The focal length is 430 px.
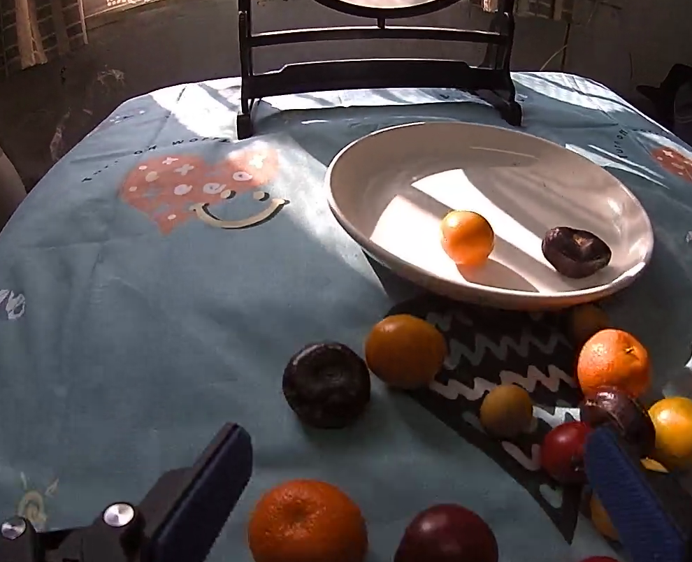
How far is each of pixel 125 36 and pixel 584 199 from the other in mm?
1161

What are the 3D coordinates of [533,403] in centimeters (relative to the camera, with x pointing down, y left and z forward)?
(6.5, -9.8, 20.5)

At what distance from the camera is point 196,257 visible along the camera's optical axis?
299 mm

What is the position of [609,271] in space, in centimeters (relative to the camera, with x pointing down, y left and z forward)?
(-0.9, -18.4, 26.2)

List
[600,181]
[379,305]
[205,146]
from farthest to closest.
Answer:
[205,146] > [600,181] > [379,305]

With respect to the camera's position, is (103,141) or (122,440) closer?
(122,440)

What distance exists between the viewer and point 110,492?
172mm

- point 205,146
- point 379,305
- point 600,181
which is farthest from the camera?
point 205,146

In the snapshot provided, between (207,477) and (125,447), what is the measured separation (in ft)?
0.460

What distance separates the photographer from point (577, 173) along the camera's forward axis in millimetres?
358

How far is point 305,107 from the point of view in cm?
53.6

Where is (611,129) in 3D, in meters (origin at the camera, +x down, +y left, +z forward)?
(-0.217, -0.355, 0.484)

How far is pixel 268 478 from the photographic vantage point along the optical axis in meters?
0.182

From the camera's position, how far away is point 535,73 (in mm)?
695

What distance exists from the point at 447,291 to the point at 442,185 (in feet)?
0.520

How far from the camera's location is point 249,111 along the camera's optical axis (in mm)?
486

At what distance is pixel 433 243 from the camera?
298mm

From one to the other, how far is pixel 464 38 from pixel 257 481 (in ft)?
1.829

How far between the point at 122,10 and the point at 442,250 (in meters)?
1.123

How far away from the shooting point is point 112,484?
0.176 meters

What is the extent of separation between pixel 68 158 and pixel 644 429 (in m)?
0.621

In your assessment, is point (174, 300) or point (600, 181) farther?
point (600, 181)

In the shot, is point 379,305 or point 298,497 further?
point 379,305
